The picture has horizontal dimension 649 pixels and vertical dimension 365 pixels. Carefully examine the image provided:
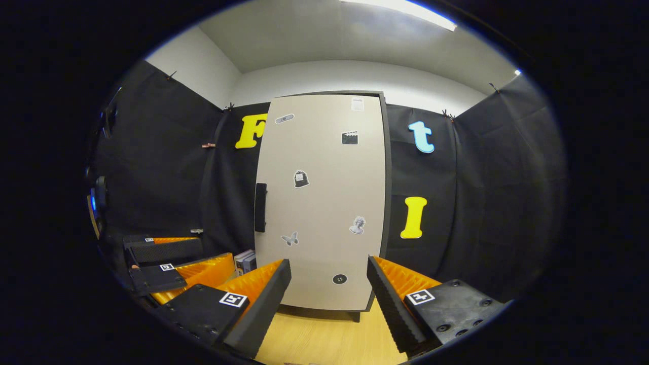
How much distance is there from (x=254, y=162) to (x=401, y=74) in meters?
1.61

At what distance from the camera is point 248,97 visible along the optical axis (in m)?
1.15

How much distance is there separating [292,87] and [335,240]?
4.592ft

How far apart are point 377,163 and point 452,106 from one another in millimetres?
1462

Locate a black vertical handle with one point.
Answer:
(260,207)

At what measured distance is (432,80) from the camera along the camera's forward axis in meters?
1.07

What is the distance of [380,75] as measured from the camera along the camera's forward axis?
111.8cm

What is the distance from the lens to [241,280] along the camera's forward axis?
0.09m

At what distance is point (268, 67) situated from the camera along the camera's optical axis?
3.963 ft

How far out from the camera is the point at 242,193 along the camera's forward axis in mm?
899

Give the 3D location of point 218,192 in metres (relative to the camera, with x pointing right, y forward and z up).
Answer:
(-0.709, 0.911, -0.048)

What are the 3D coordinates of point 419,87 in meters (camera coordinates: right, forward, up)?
(0.875, 1.070, 1.046)

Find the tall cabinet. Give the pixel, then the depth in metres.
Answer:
(324, 203), 0.416 metres

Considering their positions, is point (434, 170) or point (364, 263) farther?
point (434, 170)

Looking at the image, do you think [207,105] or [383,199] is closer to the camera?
[383,199]

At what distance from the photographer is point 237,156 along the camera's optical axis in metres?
0.94

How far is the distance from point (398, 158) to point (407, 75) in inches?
43.91

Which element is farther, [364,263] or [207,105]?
[207,105]

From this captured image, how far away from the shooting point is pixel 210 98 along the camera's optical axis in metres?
0.94

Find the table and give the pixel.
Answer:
(324, 339)
